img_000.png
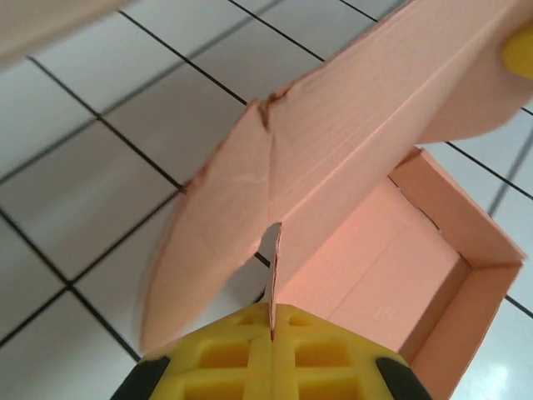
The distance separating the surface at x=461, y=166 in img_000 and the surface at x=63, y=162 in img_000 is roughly 335 millimetres.
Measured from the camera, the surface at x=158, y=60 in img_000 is 313 millimetres away.
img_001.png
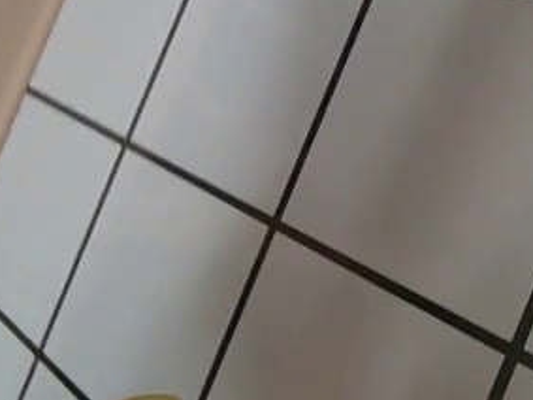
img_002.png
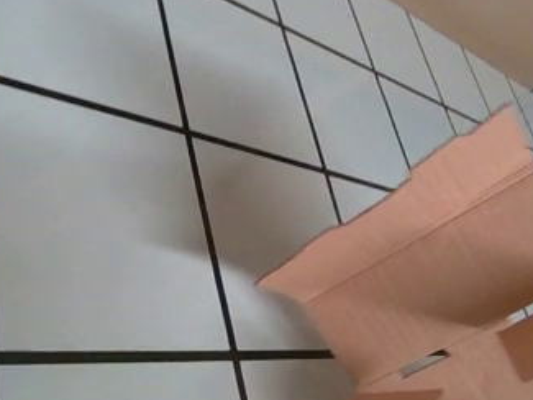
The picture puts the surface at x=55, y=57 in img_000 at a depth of 301 millimetres.
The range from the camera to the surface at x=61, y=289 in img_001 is 346 millimetres.
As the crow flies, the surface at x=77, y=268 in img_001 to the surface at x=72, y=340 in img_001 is 31 millimetres.
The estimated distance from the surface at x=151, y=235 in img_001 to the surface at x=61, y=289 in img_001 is 60 millimetres.
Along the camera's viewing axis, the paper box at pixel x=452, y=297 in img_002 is 235 millimetres out.
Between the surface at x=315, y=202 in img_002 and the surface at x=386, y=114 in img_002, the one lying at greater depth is the surface at x=386, y=114 in img_002.
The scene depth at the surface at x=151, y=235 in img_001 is 312 millimetres.
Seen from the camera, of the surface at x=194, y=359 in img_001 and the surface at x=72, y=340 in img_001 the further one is the surface at x=72, y=340 in img_001.
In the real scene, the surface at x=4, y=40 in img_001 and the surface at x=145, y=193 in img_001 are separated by 154 millimetres, point to point.
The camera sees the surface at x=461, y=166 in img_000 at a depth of 292 millimetres.
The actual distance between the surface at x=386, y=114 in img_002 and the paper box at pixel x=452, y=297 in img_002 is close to 238 millimetres.
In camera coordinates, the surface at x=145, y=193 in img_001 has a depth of 320 millimetres.
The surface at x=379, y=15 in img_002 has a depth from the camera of 530 millimetres.
